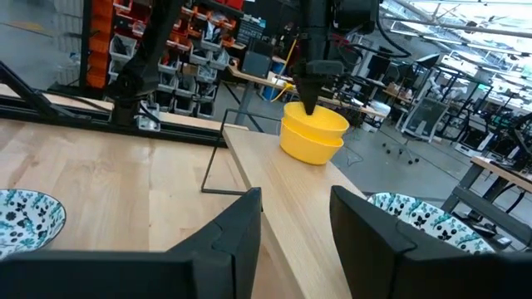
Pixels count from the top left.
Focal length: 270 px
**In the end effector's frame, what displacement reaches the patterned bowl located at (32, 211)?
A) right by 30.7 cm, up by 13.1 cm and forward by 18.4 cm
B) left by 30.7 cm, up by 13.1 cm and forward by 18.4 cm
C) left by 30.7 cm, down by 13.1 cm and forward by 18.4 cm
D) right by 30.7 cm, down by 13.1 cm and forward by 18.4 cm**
C) left by 30.7 cm, down by 13.1 cm and forward by 18.4 cm

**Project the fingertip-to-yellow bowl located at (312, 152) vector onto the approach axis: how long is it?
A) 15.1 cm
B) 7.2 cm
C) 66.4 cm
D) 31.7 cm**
D) 31.7 cm

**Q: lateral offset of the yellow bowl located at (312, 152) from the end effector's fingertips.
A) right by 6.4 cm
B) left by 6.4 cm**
A) right by 6.4 cm

